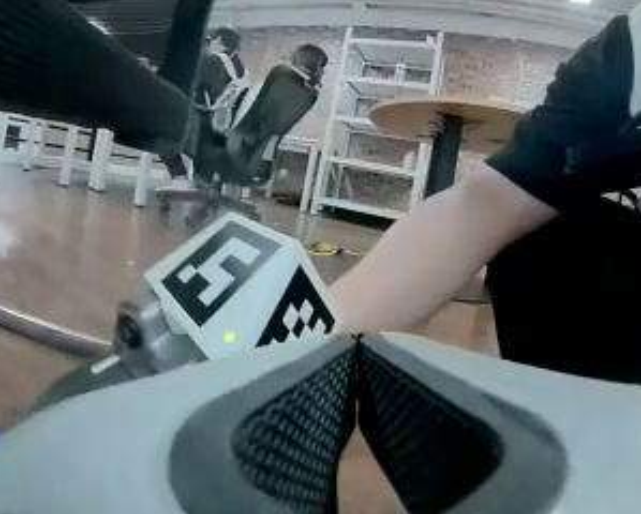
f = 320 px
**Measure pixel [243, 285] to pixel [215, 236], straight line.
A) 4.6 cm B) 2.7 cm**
A)

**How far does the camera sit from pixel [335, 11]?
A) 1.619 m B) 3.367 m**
B)

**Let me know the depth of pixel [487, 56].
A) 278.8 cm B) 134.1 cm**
A)

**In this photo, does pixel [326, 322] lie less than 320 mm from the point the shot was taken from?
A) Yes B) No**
A)

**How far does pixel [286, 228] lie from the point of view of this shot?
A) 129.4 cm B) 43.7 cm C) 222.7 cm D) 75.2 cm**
C)

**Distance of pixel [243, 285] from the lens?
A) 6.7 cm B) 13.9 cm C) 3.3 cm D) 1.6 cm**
B)

